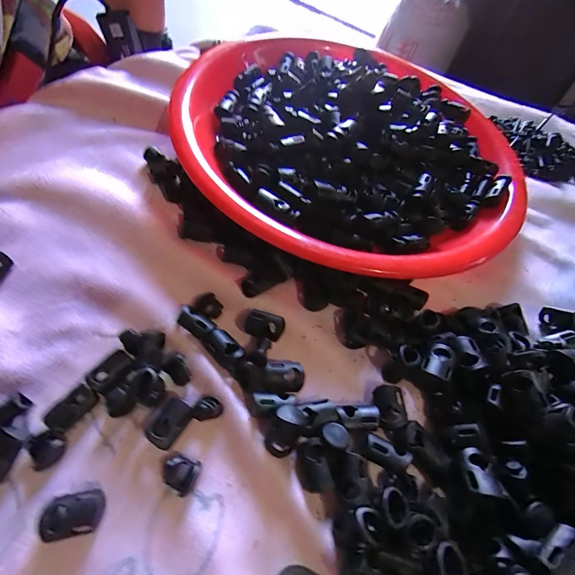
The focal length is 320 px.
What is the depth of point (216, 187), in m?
0.206
